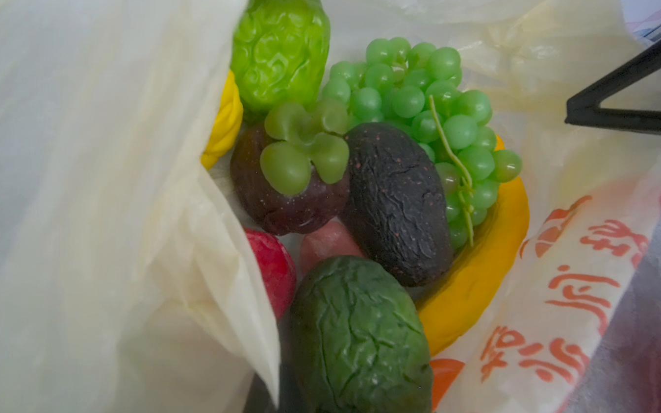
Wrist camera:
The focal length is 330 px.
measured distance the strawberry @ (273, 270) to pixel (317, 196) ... 0.032 m.
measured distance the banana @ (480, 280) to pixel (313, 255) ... 0.086 m.
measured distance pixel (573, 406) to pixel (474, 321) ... 0.112 m.
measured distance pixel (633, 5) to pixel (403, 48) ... 0.671 m.
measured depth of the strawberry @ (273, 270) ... 0.125 m.
